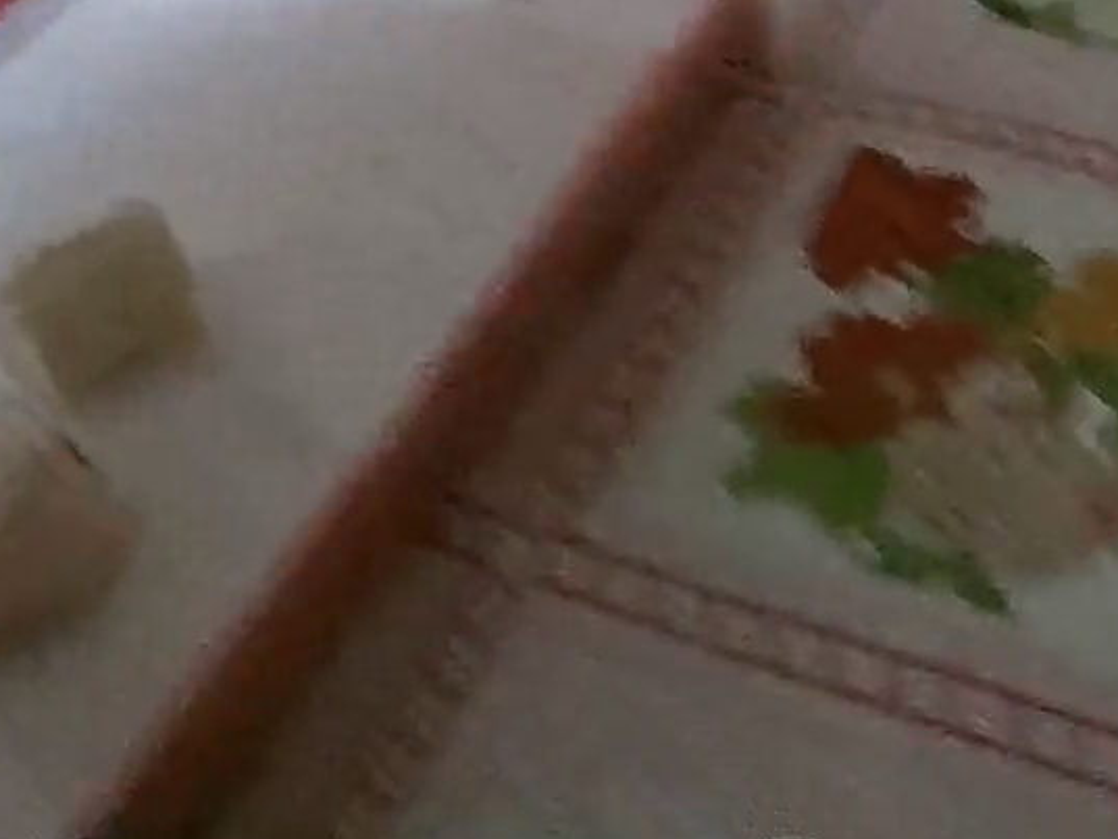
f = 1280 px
The horizontal direction the pale cut block located at (100, 298) must move in the image to reach the tray located at (400, 111) is right.
Vertical direction of the pale cut block located at (100, 298) from the tray located at (400, 111) in the frame: down
